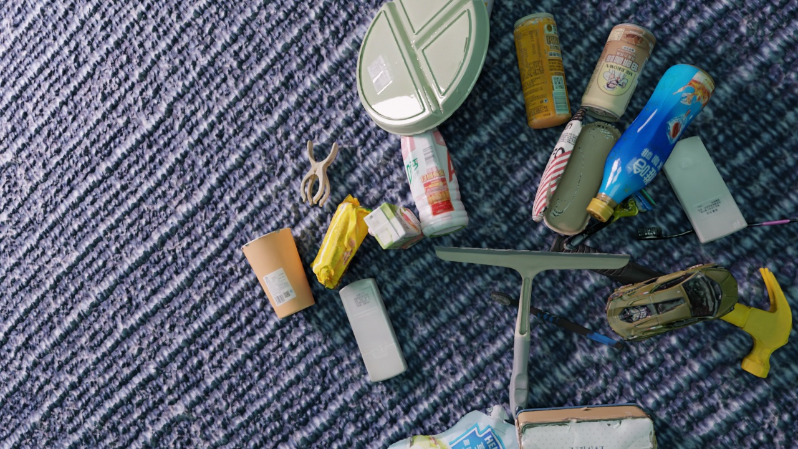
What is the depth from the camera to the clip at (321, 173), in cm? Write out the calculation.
Edges: (332, 143), (323, 205)
Actual size across the view ≈ 9.6 cm
Size in pixels = √((332 - 323)² + (205 - 143)²) = 63 px
Focal length ≈ 570 px
Depth = focal length · actual size / size in pixels = 570 · 9.6 / 63 = 86.9 cm
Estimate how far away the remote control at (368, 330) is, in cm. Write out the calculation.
Edges: (355, 281), (390, 378)
Actual size across the view ≈ 15.3 cm
Size in pixels = √((390 - 355)² + (378 - 281)²) = 103 px
Depth = focal length · actual size / size in pixels = 570 · 15.3 / 103 = 84.7 cm
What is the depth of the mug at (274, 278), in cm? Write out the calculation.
Edges: (264, 235), (297, 312)
Actual size across the view ≈ 12.6 cm
Size in pixels = √((297 - 264)² + (312 - 235)²) = 84 px
Depth = focal length · actual size / size in pixels = 570 · 12.6 / 84 = 85.5 cm
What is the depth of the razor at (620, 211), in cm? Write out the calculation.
Edges: (564, 243), (652, 198)
Actual size across the view ≈ 13.1 cm
Size in pixels = √((652 - 564)² + (243 - 198)²) = 99 px
Depth = focal length · actual size / size in pixels = 570 · 13.1 / 99 = 75.4 cm
